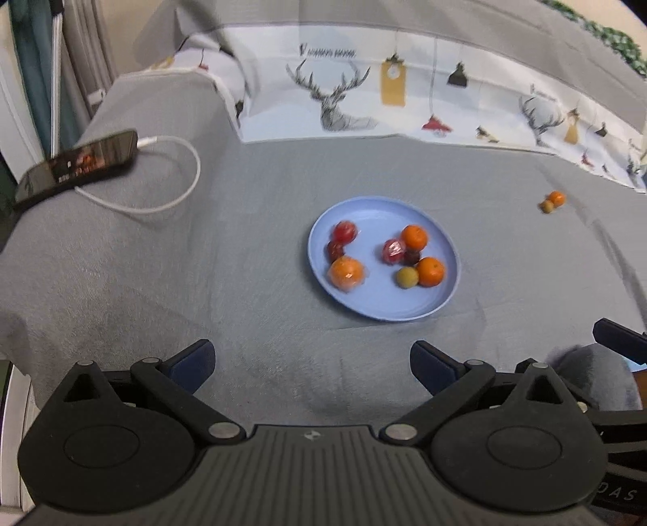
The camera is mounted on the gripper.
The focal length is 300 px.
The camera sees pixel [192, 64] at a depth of 44.3 centimeters.
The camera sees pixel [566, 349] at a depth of 30.7 centimeters.
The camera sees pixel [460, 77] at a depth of 56.0 centimeters.
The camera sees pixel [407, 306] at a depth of 34.8 centimeters.
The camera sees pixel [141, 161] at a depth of 26.9 centimeters.
